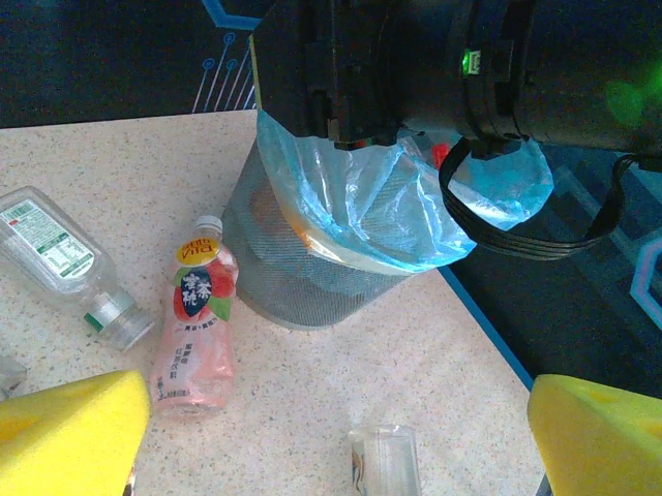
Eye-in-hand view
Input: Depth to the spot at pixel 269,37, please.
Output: 6.9 inches
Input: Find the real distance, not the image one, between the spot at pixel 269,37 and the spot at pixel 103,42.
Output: 13.5 inches
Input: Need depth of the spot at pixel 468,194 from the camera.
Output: 10.6 inches
